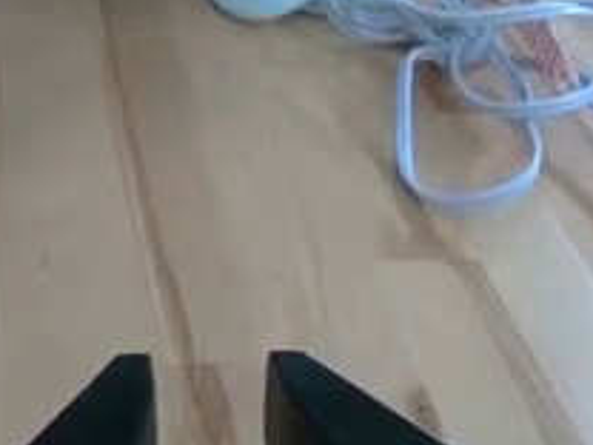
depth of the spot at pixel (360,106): 0.425 meters.
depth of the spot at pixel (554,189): 0.407 meters.
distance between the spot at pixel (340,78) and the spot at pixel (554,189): 0.106 meters.
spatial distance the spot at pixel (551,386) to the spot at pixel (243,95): 0.178 meters.
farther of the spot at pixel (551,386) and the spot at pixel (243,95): The spot at pixel (243,95).
